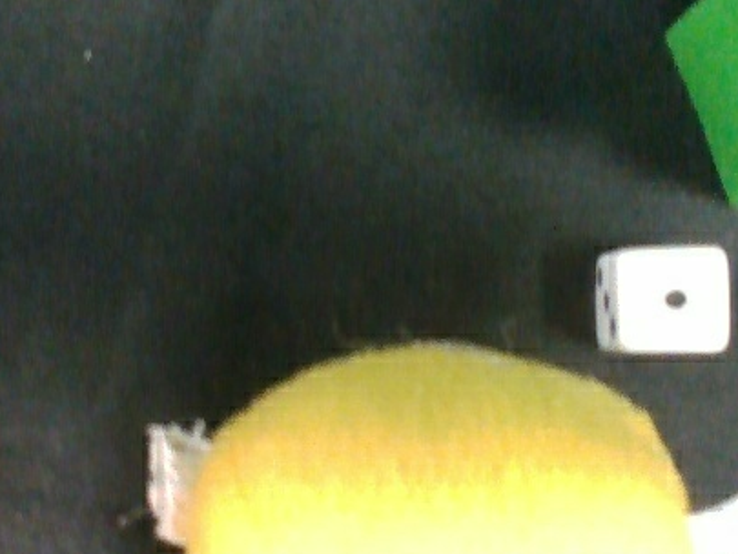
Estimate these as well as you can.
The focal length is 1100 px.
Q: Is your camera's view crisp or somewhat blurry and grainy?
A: It is somewhat blurry and grainy.
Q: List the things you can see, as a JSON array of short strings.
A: ["white die", "rounded yellow fuzzy object with a pale tag", "green object at the right edge", "white object at the lower right edge", "dark cloth-like surface"]
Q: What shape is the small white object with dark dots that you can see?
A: A cube with rounded edges
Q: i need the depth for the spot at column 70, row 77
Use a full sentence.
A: From the look of it, the spot at column 70, row 77 is 7.3 inches from the camera.
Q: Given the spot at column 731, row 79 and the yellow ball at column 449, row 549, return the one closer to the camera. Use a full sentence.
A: Measured from the camera, the closer of the spot at column 731, row 79 and the yellow ball at column 449, row 549 is the yellow ball at column 449, row 549.
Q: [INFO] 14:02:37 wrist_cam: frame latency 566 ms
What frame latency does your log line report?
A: 566 ms
